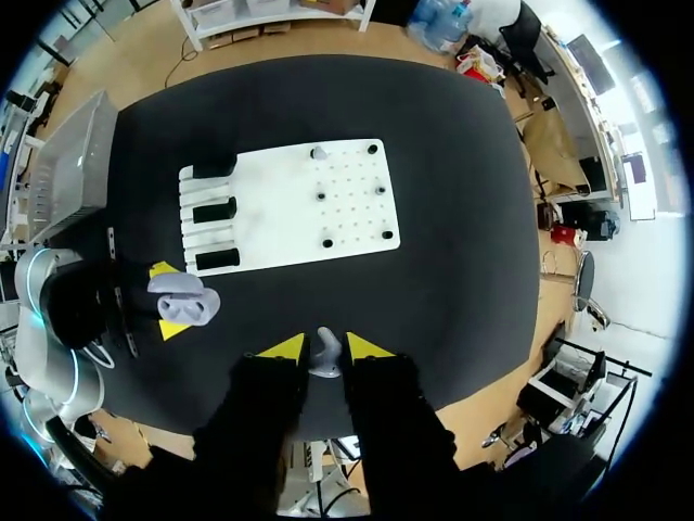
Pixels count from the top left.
**point (189, 310) or point (294, 323) nearer to camera**
Point (189, 310) is in front.

**What's the distance from my viewpoint to point (484, 124) (m)?**
About 0.327 meters from the camera.

**I need the actual distance from point (311, 189) to point (463, 373), not the on-screen one. I need it in m.**
roughly 0.419 meters

**How far away does point (311, 189) sit from the point where this was shot (m)?**
Somewhere near 0.288 meters.

**How far is point (522, 173) located from point (189, 310) (m)?**
I get 0.590 meters.

**How far off is point (463, 373) from whoever took this picture (m)?**
0.340 meters or so.

